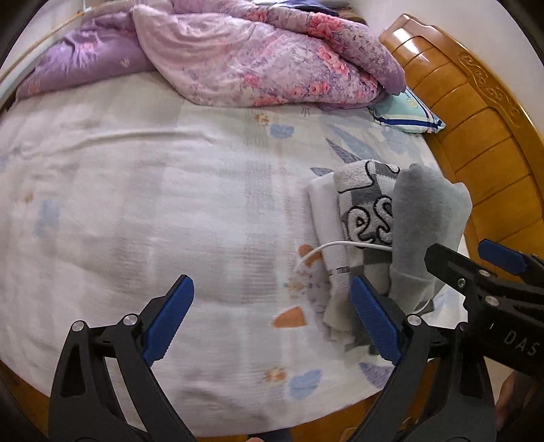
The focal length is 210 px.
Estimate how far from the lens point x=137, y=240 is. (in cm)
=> Roughly 28.7cm from the viewpoint.
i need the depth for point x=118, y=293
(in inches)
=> Looks like 9.6in.
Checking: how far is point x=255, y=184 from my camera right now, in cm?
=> Depth: 39.6cm.
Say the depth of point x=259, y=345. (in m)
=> Point x=259, y=345 sits about 0.296m away.
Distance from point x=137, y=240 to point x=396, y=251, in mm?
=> Approximately 403mm.
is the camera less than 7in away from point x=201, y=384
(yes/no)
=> no
